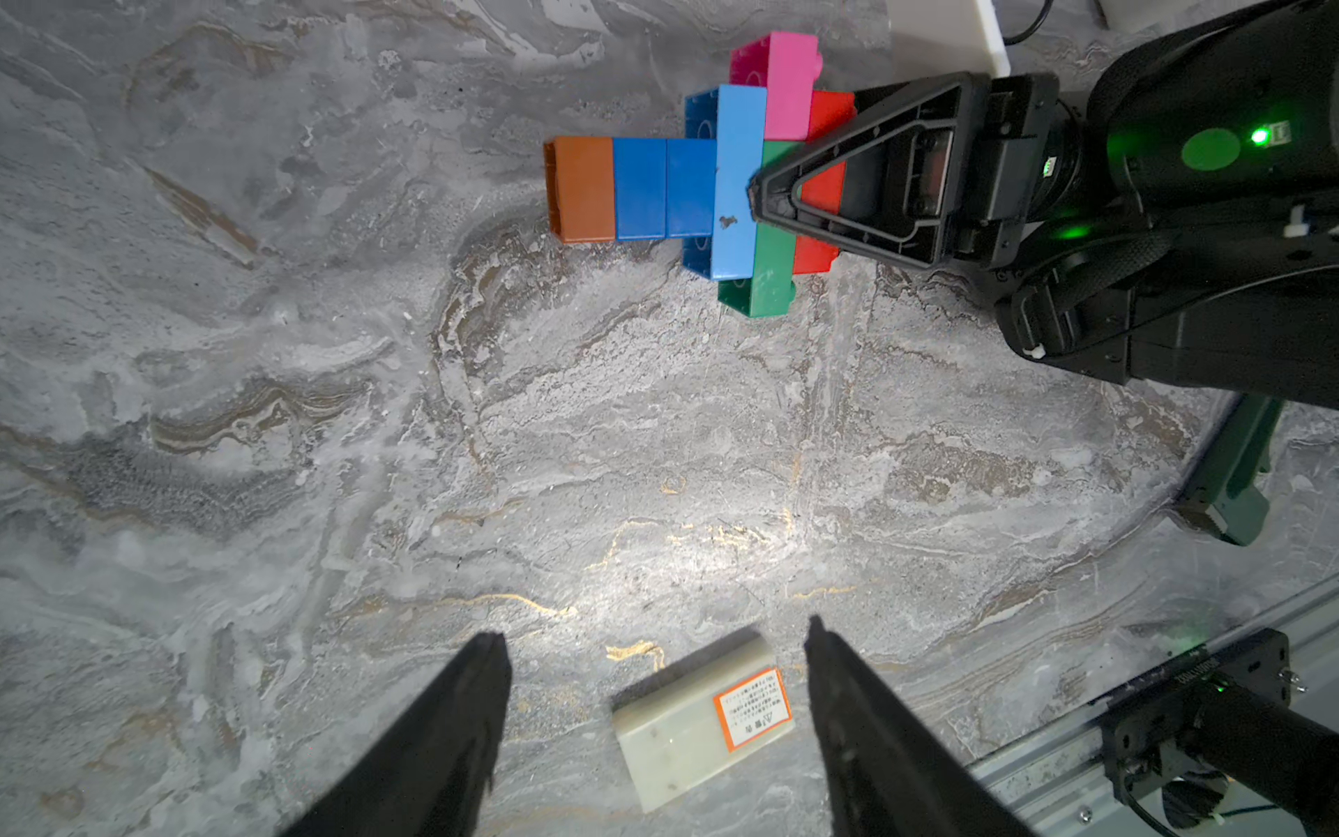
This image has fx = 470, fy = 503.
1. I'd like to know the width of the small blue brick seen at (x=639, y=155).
About 1.9 centimetres
